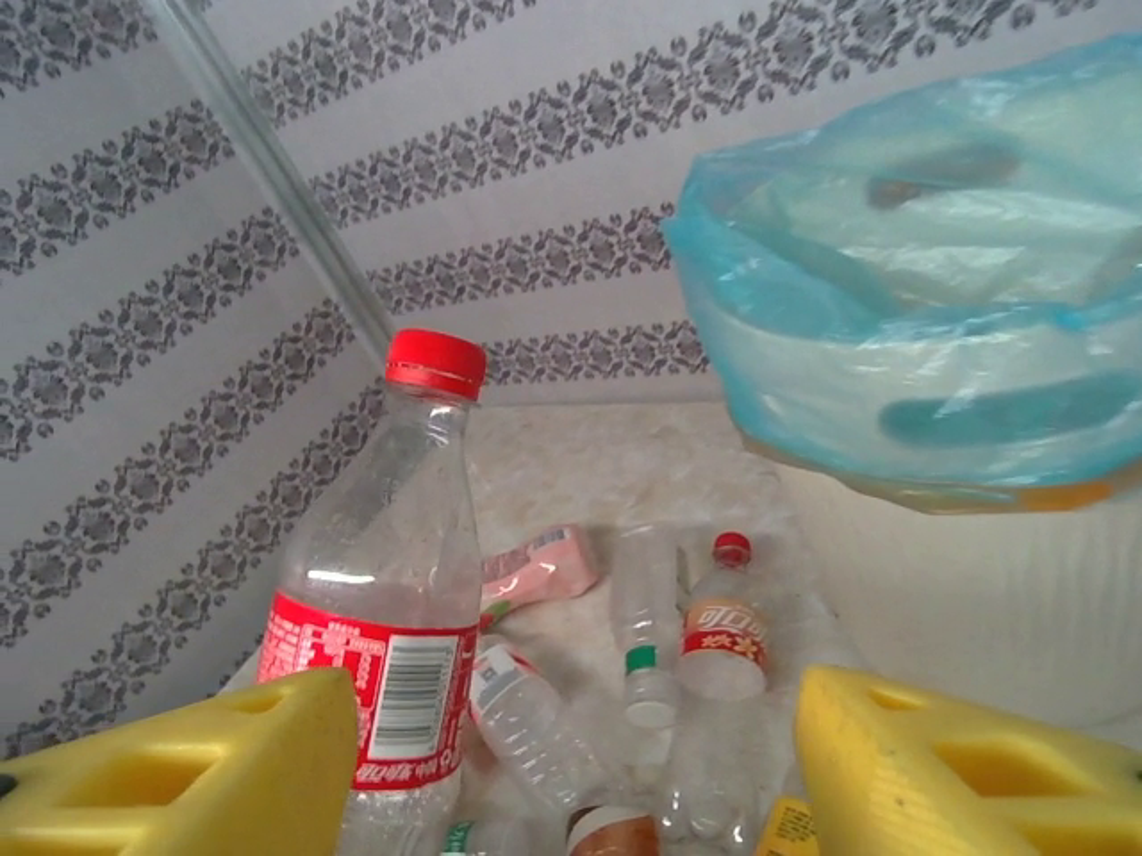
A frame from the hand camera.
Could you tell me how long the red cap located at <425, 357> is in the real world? 3.0 centimetres.
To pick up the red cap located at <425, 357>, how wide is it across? It measures about 1.7 centimetres.
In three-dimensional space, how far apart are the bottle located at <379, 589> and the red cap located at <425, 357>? About 6.9 centimetres apart.
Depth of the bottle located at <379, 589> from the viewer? Approximately 19.0 centimetres.
